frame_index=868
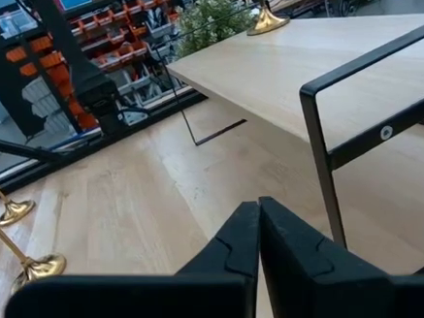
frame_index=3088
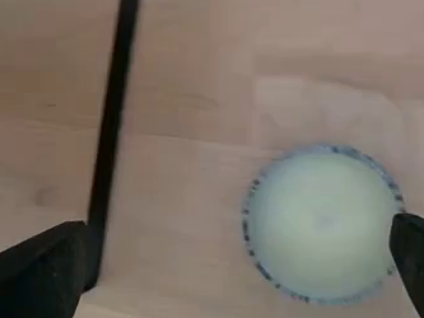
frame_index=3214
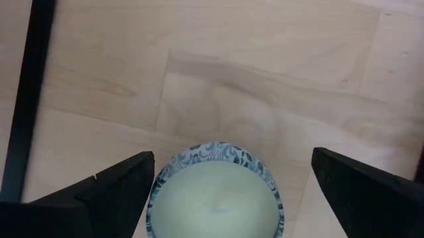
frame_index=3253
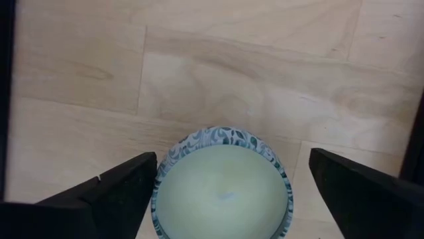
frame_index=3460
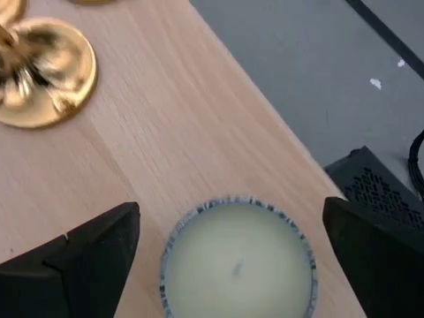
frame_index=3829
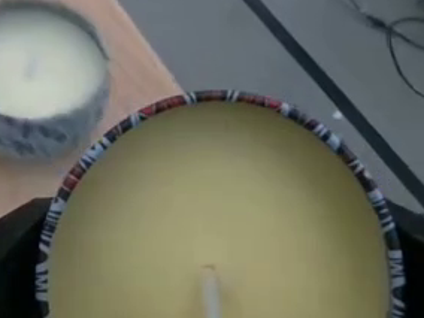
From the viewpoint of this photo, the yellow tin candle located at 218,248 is three inches away.
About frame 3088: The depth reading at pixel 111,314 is nine inches.
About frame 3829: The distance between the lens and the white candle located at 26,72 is seven inches.
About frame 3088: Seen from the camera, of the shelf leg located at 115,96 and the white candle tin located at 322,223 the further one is the shelf leg.
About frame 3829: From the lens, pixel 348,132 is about sixty-eight inches away.
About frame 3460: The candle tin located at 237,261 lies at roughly four inches from the camera.
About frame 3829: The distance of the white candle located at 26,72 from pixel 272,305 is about five inches.
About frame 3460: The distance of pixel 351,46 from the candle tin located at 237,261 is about sixty-two inches.
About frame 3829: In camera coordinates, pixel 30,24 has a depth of seven inches.
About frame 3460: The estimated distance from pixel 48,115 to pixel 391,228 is six inches.
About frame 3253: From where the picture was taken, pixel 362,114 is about five inches away.
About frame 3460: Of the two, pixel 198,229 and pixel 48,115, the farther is pixel 48,115.
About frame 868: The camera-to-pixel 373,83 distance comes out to seven inches.
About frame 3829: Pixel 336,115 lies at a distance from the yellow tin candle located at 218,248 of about sixty-eight inches.
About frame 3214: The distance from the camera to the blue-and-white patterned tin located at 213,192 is four inches.
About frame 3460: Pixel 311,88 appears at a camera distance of fifty-two inches.
